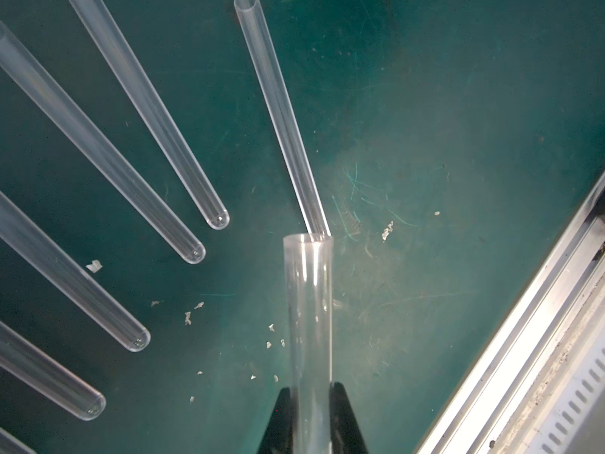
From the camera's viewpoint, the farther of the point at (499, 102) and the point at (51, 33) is the point at (499, 102).
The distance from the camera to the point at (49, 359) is 14.8 cm.
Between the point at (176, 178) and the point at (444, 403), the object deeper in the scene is the point at (444, 403).
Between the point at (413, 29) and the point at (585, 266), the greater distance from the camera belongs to the point at (585, 266).
